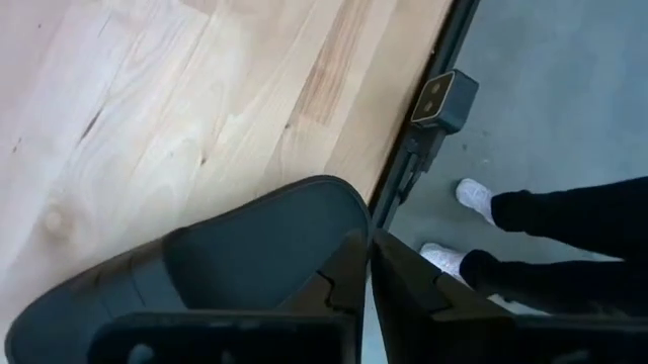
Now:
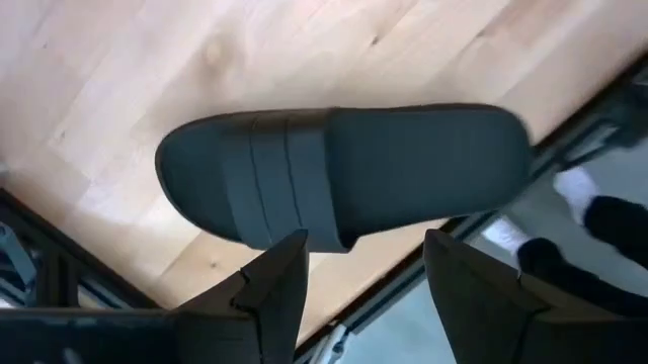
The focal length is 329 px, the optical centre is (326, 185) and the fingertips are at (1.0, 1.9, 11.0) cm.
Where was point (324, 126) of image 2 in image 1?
[162, 255]
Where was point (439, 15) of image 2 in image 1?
[250, 122]
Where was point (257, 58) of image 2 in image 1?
[100, 210]
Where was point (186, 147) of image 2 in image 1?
[37, 324]
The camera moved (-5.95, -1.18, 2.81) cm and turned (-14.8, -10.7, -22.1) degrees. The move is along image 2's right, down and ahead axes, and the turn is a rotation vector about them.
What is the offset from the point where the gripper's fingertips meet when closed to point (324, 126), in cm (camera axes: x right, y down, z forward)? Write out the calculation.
Same point in image 1: (162, 255)
Lens distortion: small
Without the rotation = (162, 255) rotated by (14.8, 10.7, 22.1) degrees = (234, 118)
Shift in x = 234 - 324 = -90 px
Pixels from centre = 234 - 326 = -92 px
Depth = (focal length * move right - pixels from centre * move ahead) / shift = (329 * (-5.95) - (-92) * 2.81) / (-90) = (-1957.55 - (-258.52)) / (-90) = -1699.03 / (-90) = 18.9 cm
Right of the camera = (x - centre x) * depth / focal length = (324 - 326) * 18.9 / 329 = -0.1 cm
Down from the camera = (y - centre y) * depth / focal length = (126 - 185) * 18.9 / 329 = -3.4 cm
Offset = (right, down, depth) - fingertips = (-0.1, -3.4, 18.9) - (1.0, 1.9, 11.0) = (-1.1, -5.3, 7.9) cm
Between the fingers? no
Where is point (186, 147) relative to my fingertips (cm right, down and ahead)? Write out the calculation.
Same point in image 1: (37, 324)
Lens distortion: small
Without the rotation = (37, 324) rotated by (14.8, 10.7, 22.1) degrees = (127, 135)
Shift in x = 127 - 186 = -59 px
Pixels from centre = 127 - 326 = -199 px
Depth = (focal length * move right - pixels from centre * move ahead) / shift = (329 * (-5.95) - (-199) * 2.81) / (-59) = (-1957.55 - (-559.19)) / (-59) = -1398.36 / (-59) = 23.7 cm
Right of the camera = (x - centre x) * depth / focal length = (186 - 326) * 23.7 / 329 = -10.1 cm
Down from the camera = (y - centre y) * depth / focal length = (147 - 185) * 23.7 / 329 = -2.7 cm
Offset = (right, down, depth) - fingertips = (-10.1, -2.7, 23.7) - (1.0, 1.9, 11.0) = (-11.1, -4.6, 12.7) cm
Between the fingers? no
